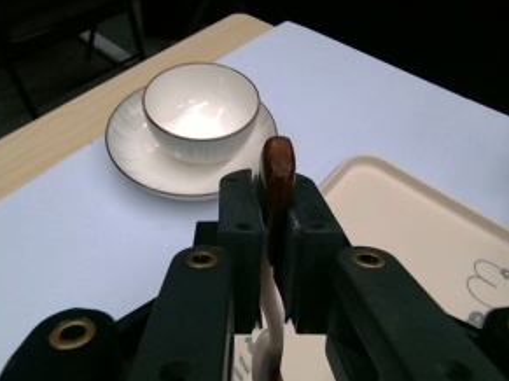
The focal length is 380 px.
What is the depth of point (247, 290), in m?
0.086
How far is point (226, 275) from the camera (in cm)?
7.1
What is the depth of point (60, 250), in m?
0.345
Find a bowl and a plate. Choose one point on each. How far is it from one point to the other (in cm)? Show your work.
Bowl: at (200, 96), depth ≈ 41.0 cm
Plate: at (179, 180), depth ≈ 39.3 cm
Offset in the image plane ≈ 9.4 cm
Depth offset = 41.0 - 39.3 = 1.7 cm
Distance = sqrt(offset in the image plane^2 + depth offset^2) = sqrt(9.4^2 + 1.7^2) = 9.6 cm
